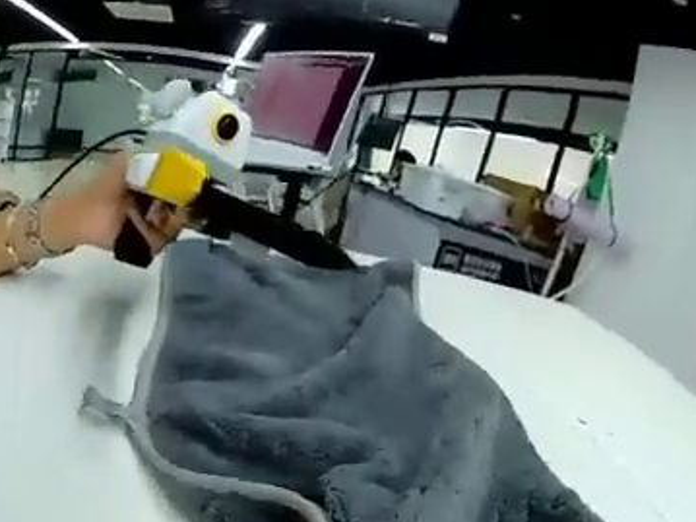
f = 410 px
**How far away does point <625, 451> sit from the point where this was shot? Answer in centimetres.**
Approximately 31.3 centimetres.

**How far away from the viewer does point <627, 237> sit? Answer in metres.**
Estimated at 2.210 metres.

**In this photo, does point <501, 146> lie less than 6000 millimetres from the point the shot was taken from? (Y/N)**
Y

